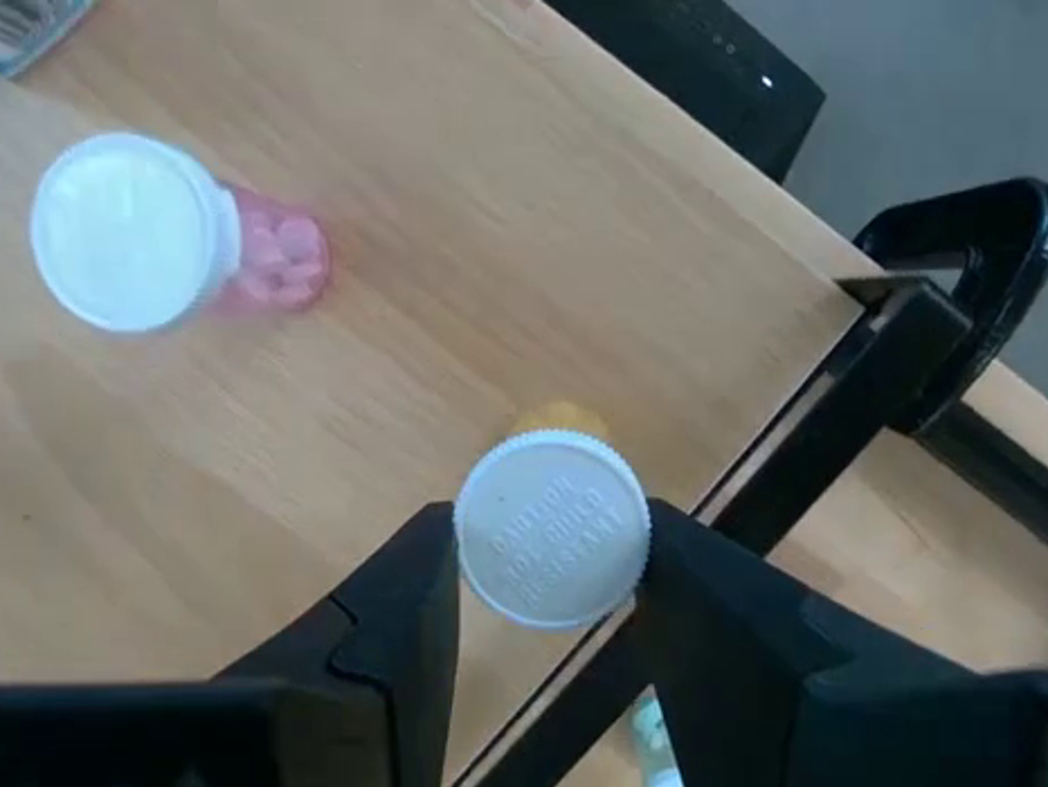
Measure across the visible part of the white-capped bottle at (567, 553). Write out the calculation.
Real span ~ 2.7 cm
Opposite edges: (497, 443), (606, 614)
Apparent span = sqrt((606 - 497)**2 + (614 - 443)**2) = 203 px
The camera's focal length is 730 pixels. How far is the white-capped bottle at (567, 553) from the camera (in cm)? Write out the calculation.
Distance = focal length * real span / apparent span = 730 * 2.7 / 203 = 9.7 cm
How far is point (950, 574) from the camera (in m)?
0.304
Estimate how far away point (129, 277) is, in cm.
9.8
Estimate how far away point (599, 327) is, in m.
0.155
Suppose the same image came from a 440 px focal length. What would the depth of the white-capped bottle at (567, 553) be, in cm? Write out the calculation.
Distance = focal length * real span / apparent span = 440 * 2.7 / 203 = 5.9 cm
